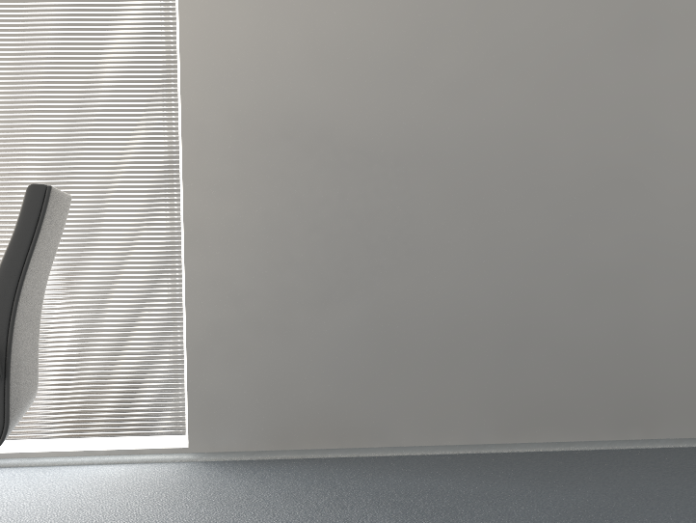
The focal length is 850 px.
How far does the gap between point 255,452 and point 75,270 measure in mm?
1068

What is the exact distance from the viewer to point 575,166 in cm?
353

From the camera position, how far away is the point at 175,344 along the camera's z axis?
3656 millimetres

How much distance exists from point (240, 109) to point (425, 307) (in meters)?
1.12

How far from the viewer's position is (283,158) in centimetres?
355

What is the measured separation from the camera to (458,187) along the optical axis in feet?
11.6

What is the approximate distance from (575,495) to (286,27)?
214 centimetres

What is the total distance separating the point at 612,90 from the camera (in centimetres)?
351

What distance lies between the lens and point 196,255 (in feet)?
11.7

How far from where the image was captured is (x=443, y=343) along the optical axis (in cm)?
356

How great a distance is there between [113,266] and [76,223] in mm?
237

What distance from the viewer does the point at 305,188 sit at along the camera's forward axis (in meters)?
3.55

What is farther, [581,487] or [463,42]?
[463,42]

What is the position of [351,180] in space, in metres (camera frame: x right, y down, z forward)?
(0.01, -0.33, 3.55)

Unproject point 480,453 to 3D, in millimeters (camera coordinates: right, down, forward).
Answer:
(551, 795, 3544)

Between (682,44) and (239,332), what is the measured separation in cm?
221

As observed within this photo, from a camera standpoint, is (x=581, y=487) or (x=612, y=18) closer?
(x=581, y=487)

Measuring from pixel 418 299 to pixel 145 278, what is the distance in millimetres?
1152

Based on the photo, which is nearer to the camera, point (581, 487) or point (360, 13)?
point (581, 487)

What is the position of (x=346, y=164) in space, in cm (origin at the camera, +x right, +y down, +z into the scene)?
(-1, -40, 355)

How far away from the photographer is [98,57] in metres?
3.62
